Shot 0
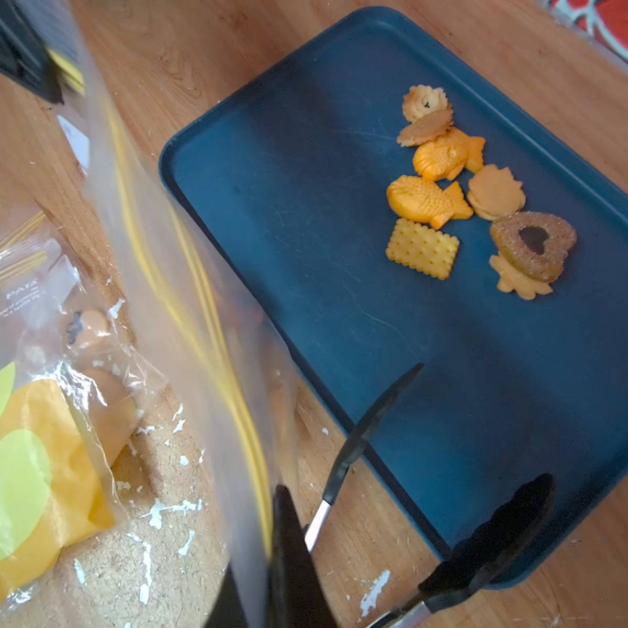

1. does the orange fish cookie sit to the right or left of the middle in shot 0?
right
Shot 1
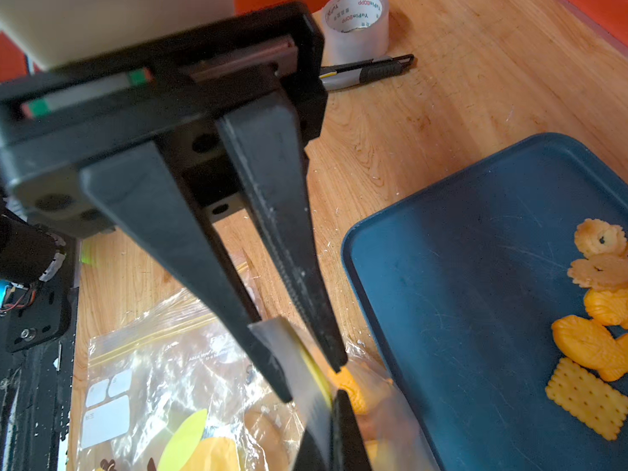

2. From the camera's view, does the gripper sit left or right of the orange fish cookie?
left
